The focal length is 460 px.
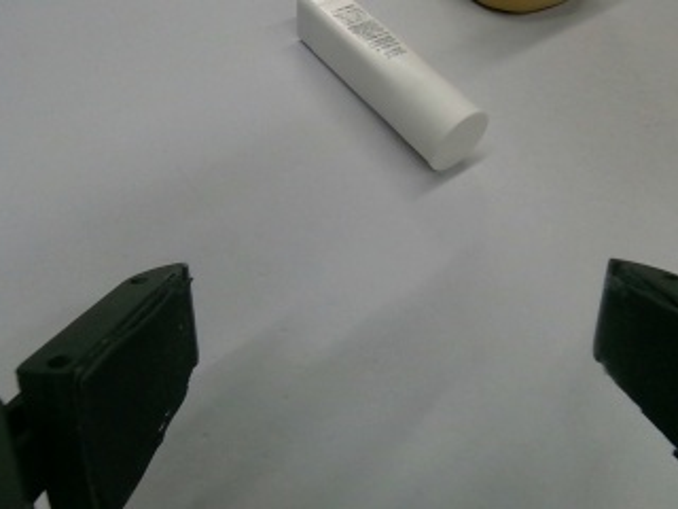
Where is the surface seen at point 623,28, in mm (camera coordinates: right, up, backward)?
(141, 112, -222)

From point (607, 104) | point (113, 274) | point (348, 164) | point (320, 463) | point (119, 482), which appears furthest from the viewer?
point (607, 104)

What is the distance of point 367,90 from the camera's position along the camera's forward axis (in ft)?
0.546

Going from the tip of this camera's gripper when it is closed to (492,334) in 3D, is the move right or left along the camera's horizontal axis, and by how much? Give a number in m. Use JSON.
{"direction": "right", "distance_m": 0.032}

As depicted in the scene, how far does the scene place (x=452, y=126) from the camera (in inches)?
5.69

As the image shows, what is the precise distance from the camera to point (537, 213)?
15.6 centimetres

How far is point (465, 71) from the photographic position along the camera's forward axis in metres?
0.193

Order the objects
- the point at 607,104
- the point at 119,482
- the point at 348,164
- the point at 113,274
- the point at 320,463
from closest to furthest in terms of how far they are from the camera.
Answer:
the point at 119,482
the point at 320,463
the point at 113,274
the point at 348,164
the point at 607,104

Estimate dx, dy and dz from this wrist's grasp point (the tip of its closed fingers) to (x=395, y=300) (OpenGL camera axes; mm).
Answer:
(4, -7, -22)

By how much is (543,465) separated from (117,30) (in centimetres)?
21.3

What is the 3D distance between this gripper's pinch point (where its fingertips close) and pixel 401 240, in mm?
35

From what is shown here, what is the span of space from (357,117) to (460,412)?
10.9cm

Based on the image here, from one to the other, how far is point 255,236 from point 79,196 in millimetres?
57

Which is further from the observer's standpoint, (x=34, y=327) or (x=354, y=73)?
(x=354, y=73)

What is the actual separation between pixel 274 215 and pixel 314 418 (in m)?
0.064

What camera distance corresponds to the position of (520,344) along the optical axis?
0.130 m

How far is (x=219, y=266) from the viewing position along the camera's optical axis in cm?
13.5

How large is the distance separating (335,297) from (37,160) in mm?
107

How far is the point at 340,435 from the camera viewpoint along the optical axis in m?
0.114

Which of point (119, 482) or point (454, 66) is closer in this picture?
point (119, 482)

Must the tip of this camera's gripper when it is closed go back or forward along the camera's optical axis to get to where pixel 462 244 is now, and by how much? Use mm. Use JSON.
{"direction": "forward", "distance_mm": 34}

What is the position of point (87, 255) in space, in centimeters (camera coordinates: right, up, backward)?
(-7.2, 0.0, -13.3)

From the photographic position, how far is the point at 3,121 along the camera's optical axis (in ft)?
0.511

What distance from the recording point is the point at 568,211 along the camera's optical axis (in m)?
0.158

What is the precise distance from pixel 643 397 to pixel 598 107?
0.498ft

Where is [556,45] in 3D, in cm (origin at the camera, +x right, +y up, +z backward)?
(10.1, 9.7, -20.9)
